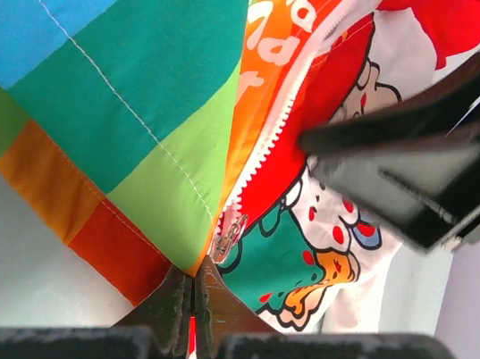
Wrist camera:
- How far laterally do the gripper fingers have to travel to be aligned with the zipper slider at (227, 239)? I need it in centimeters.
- Right by 1.6 cm.
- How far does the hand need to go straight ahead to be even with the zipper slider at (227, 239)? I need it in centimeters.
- 2.6 cm.
